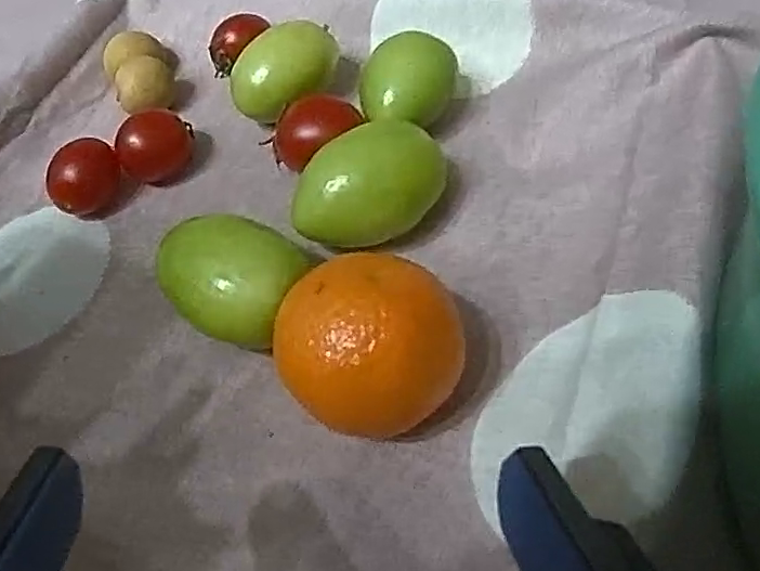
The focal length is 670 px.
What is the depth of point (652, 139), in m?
0.191
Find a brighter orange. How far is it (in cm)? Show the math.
Location: (364, 335)
Edges: (303, 276), (436, 410)
Apparent size = √((436 − 303)² + (410 − 276)²) = 189 px
True size ≈ 4.5 cm
Distance = focal length × true size ÷ apparent size = 670 × 4.5 ÷ 189 = 16.0 cm
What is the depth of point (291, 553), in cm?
15.6
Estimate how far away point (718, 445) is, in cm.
12.8
